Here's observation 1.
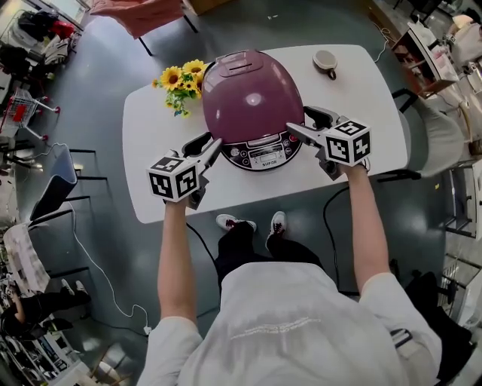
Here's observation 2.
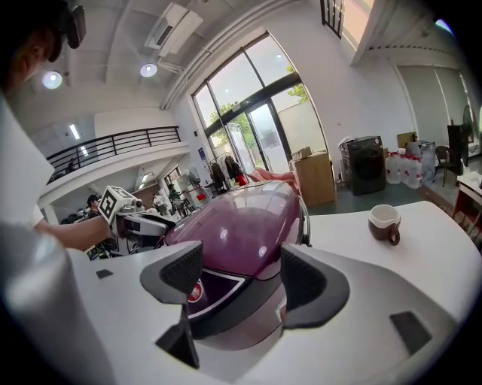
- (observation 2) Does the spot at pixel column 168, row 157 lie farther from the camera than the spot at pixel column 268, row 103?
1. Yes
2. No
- 1
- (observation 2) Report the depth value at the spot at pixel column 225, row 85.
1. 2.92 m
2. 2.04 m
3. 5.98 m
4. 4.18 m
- 1
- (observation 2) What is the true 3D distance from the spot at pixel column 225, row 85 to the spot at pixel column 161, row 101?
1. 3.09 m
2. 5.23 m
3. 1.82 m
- 1
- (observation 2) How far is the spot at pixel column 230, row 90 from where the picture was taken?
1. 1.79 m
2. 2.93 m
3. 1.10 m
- 2
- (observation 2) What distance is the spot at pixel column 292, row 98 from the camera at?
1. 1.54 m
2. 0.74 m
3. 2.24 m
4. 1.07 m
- 3
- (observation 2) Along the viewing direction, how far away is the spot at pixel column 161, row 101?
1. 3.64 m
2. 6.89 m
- 1
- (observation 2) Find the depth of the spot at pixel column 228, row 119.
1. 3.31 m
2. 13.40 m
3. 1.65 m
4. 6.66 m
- 1
